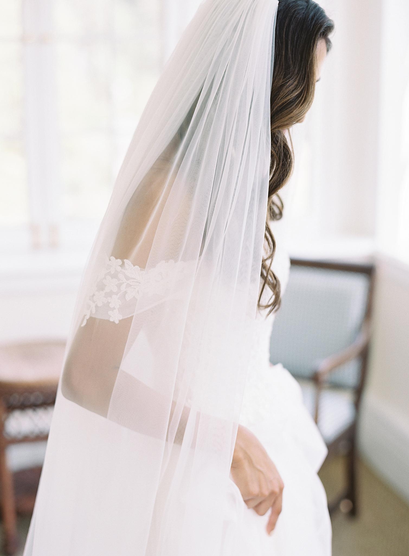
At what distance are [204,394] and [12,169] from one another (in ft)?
6.26

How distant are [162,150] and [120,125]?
171 centimetres

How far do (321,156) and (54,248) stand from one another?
1.48m

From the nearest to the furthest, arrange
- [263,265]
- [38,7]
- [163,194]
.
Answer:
[163,194] → [263,265] → [38,7]

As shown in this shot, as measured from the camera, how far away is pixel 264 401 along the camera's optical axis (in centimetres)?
106

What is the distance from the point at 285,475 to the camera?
1.06 metres

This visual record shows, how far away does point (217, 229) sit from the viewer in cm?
84

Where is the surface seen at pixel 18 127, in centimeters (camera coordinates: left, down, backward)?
(84, -68, -237)

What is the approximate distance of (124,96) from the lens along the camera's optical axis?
2438mm

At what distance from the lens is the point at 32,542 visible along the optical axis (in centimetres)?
105

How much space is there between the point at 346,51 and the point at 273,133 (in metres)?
2.01

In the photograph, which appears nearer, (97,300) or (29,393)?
(97,300)

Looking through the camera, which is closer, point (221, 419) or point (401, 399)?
point (221, 419)

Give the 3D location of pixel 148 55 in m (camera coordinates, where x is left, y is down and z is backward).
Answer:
(0.26, -1.03, -2.42)

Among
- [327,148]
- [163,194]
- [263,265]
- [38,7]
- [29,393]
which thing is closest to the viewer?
[163,194]

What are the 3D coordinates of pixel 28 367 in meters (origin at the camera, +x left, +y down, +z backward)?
(0.63, 0.32, -1.87)

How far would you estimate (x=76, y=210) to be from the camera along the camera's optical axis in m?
2.52

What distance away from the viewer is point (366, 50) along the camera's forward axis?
2576 millimetres

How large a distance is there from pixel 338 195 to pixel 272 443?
2018mm

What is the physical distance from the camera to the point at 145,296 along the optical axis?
82cm

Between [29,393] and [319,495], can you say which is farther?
[29,393]

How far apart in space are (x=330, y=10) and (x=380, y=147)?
1608 mm

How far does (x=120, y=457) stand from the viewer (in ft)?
2.92
